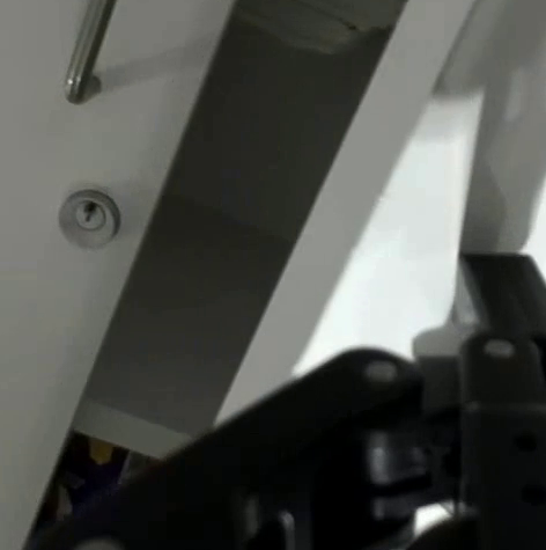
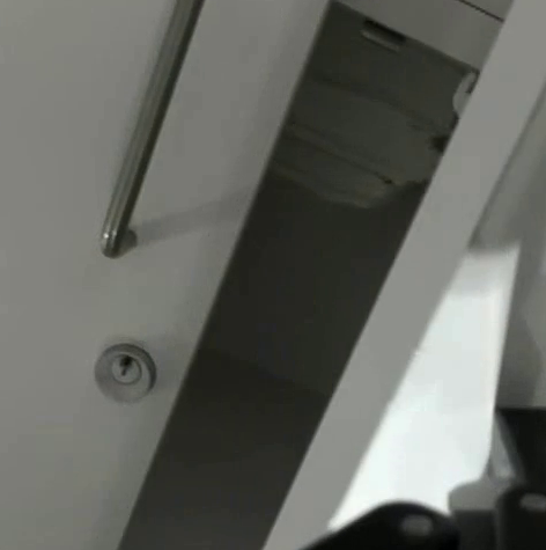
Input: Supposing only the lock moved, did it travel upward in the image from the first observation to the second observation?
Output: No
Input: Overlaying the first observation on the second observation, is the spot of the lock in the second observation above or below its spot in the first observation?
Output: Below
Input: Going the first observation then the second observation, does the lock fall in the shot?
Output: Yes
